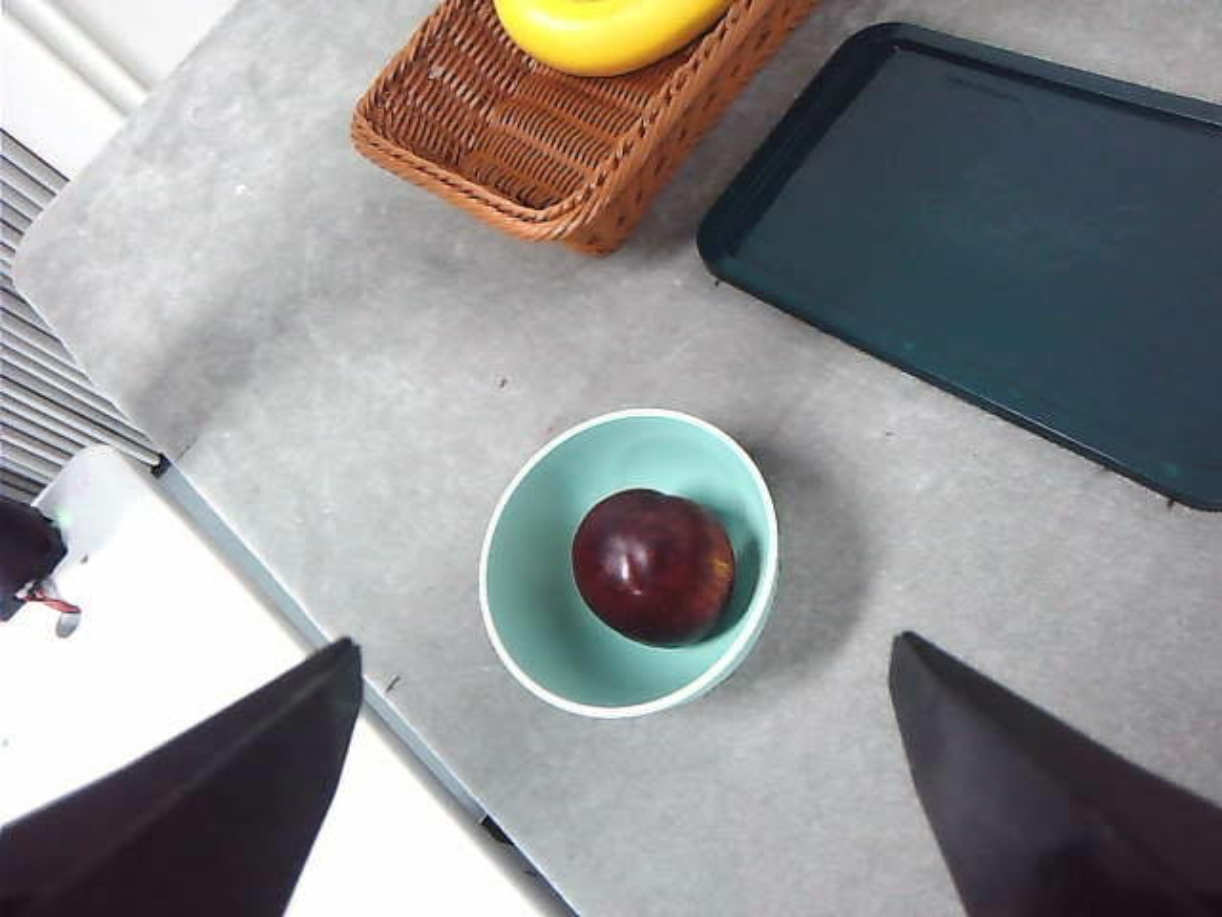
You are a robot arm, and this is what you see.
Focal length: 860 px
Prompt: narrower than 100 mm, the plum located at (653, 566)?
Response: Yes

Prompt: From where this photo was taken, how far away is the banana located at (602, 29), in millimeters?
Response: 457

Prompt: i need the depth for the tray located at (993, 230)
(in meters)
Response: 0.378

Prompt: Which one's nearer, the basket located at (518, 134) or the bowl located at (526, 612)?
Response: bowl

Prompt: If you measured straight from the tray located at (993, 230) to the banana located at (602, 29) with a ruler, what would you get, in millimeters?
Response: 228

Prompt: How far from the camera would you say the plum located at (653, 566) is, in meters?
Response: 0.313

